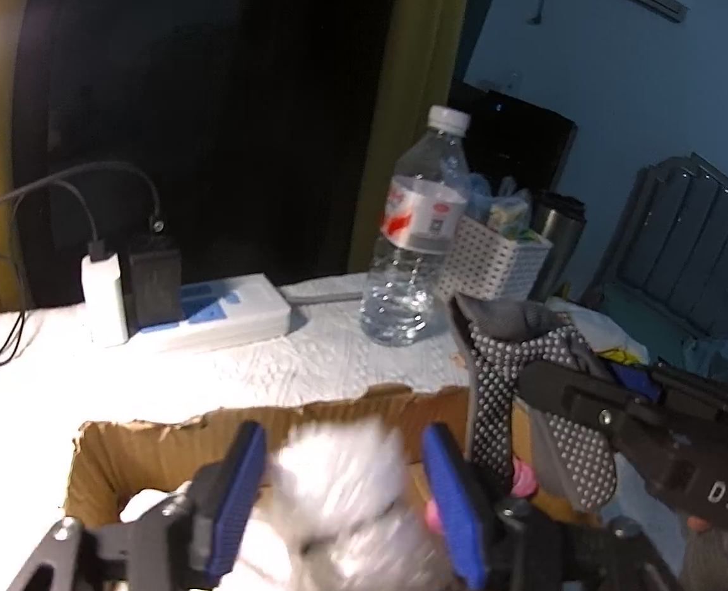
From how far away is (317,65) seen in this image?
2.466 ft

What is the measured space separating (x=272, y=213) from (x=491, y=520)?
2.892ft

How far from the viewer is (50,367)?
0.23m

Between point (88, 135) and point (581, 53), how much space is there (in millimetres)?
2156

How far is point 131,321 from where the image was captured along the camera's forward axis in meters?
0.26

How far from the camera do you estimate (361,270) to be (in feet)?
3.47

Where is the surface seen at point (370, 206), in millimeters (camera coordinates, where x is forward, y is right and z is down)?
(962, 18, -226)

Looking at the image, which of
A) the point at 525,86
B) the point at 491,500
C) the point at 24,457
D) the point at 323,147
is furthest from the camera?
the point at 525,86

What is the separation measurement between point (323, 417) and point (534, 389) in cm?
11.1

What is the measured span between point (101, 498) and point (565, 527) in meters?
0.20

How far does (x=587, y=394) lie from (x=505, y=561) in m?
0.08

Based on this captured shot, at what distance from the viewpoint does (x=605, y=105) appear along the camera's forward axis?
5.078 feet

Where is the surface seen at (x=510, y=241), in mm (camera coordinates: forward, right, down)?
(390, 155, -60)

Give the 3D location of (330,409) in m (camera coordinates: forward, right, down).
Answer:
(0.196, -0.017, 0.060)

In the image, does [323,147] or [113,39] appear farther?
[323,147]

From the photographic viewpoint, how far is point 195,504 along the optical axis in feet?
0.23

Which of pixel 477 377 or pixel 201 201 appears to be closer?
pixel 477 377

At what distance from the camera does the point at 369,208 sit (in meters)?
0.96

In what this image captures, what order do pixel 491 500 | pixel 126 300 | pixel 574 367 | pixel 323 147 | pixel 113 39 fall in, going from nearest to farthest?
1. pixel 491 500
2. pixel 574 367
3. pixel 126 300
4. pixel 113 39
5. pixel 323 147

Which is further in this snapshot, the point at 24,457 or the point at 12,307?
the point at 12,307

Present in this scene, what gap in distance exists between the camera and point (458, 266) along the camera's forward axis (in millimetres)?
453

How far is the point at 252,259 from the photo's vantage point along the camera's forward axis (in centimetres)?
91.5

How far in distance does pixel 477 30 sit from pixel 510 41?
0.55m
